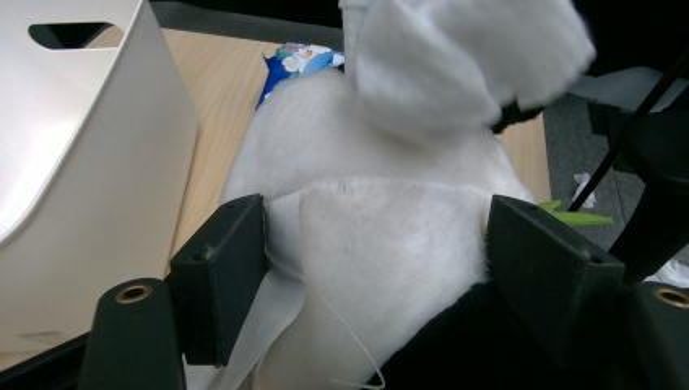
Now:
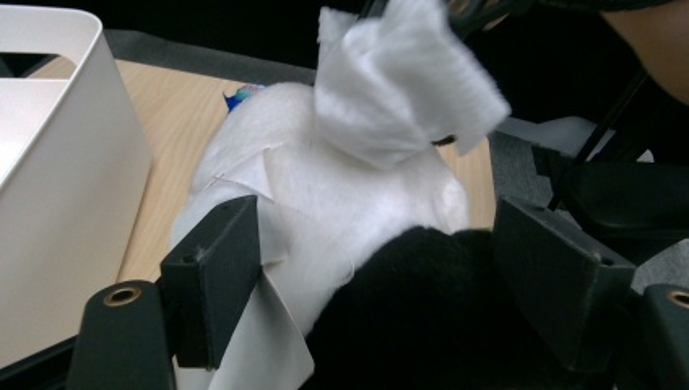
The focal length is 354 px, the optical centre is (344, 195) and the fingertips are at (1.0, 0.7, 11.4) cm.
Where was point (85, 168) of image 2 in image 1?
[139, 131]
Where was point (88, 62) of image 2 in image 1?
[133, 31]
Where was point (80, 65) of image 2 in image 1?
[126, 35]
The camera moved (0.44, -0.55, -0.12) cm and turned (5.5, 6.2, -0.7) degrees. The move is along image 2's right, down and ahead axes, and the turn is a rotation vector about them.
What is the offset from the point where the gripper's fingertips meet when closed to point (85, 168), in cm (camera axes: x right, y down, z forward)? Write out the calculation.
Same point in image 1: (139, 131)
Lens distortion: small
Corrected for the turn = (139, 131) rotated by (-5.5, -6.2, 0.7) degrees = (88, 159)
Shift in y = 159 − 168 = -9 px, too small to triangulate
Estimated depth ≈ 23.5 cm
Right of the camera ≈ -17.4 cm
Down from the camera ≈ -1.8 cm
Offset = (right, down, depth) − fingertips = (-17.4, -1.8, 23.5) − (1.0, 0.7, 11.4) = (-18.4, -2.5, 12.1) cm
Would the fingertips close on that exact spot? no
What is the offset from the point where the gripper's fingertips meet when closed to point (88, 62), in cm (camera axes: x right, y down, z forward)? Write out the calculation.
Same point in image 1: (133, 31)
Lens distortion: small
Corrected for the turn = (133, 31) rotated by (-5.5, -6.2, 0.7) degrees = (89, 58)
Shift in y = 58 − 62 = -4 px, too small to triangulate
Estimated depth ≈ 24.1 cm
Right of the camera ≈ -17.7 cm
Down from the camera ≈ -9.2 cm
Offset = (right, down, depth) − fingertips = (-17.7, -9.2, 24.1) − (1.0, 0.7, 11.4) = (-18.7, -9.9, 12.7) cm
Would the fingertips close on that exact spot? no
